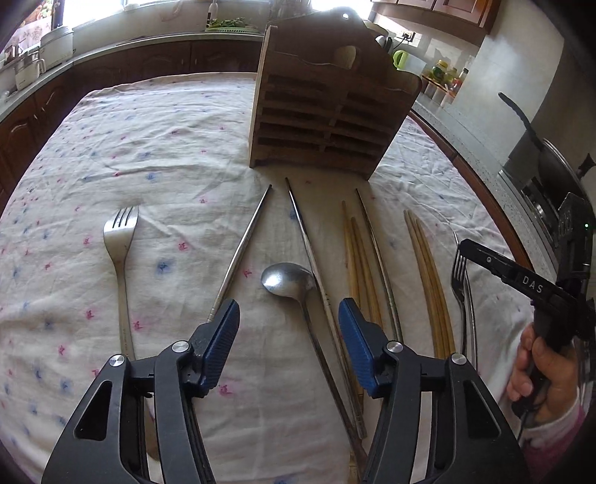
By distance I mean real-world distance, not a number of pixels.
The direct distance between point column 246, row 343 and point column 299, row 51 works out to 25 cm.
In camera coordinates, the metal chopstick at column 309, row 246 has a depth of 18 cm.
Between the fork at column 121, row 238 and the wooden slatted utensil holder at column 328, row 108, the greater distance from the camera belongs to the wooden slatted utensil holder.
Measured from the camera, the metal spoon at column 289, row 283 is 15 cm away.
In camera coordinates, point column 232, row 419 has a depth of 10 cm.
The Euclidean distance from point column 232, row 419 to point column 279, row 311 measures 8 cm.
The distance between the lens and point column 196, row 84 is 33 cm.
The direct distance between the metal spoon at column 289, row 283 and the metal chopstick at column 309, row 246 works out to 4 cm.
